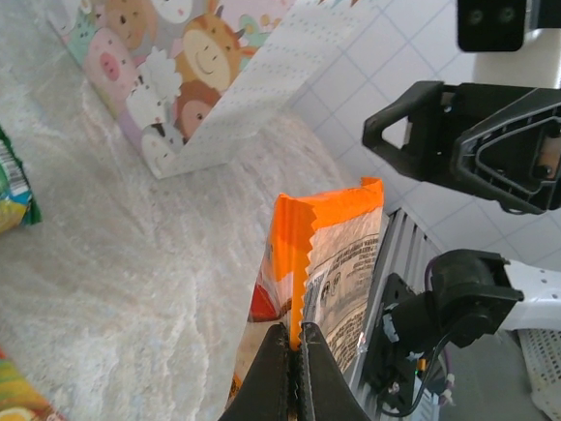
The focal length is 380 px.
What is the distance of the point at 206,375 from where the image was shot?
28.5cm

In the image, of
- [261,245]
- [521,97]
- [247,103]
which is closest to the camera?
[521,97]

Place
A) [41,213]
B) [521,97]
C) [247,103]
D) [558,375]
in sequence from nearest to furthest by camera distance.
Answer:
[521,97] → [41,213] → [247,103] → [558,375]

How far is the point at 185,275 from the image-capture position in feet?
1.07

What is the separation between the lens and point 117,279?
28.3 centimetres

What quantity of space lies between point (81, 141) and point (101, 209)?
7.0 centimetres

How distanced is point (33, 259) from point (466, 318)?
38.0 cm

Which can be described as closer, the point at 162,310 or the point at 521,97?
the point at 521,97

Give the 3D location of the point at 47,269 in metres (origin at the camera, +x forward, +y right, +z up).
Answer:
(0.255, -0.156, -0.040)

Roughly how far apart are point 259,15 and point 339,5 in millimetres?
71

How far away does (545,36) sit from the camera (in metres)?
0.21

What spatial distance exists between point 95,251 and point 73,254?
0.050ft

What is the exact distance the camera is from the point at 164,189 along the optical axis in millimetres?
365

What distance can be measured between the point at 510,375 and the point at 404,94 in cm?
62.7

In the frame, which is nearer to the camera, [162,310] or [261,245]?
[162,310]

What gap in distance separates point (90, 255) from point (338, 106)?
1.756 ft

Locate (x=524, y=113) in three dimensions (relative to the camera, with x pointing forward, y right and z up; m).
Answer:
(0.179, 0.118, 0.047)

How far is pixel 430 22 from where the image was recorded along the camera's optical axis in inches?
23.28

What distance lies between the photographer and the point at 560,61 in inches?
8.17

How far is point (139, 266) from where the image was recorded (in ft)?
0.99

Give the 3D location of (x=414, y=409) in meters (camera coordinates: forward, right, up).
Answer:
(0.417, 0.150, -0.224)

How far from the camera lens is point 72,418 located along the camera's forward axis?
0.715 feet

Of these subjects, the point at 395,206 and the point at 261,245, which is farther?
the point at 395,206
